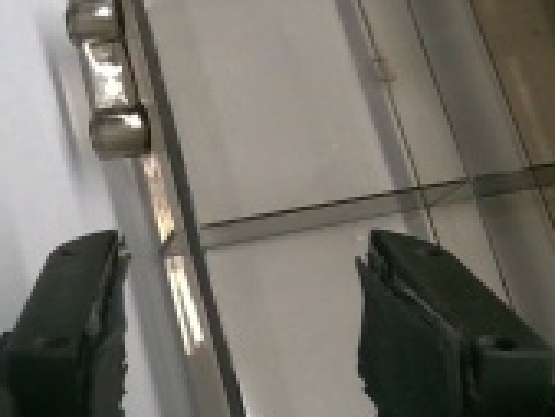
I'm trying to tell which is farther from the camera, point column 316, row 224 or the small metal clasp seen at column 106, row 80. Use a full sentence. Comparing the small metal clasp seen at column 106, row 80 and point column 316, row 224, the more distant object is point column 316, row 224.
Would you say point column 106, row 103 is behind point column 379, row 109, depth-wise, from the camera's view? No.
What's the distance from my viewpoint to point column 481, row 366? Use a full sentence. Along the camera's viewing axis, point column 481, row 366 is 7.3 centimetres out.
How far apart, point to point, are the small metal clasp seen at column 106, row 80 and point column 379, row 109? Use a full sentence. Between the small metal clasp seen at column 106, row 80 and point column 379, row 109, the distance is 7.2 centimetres.
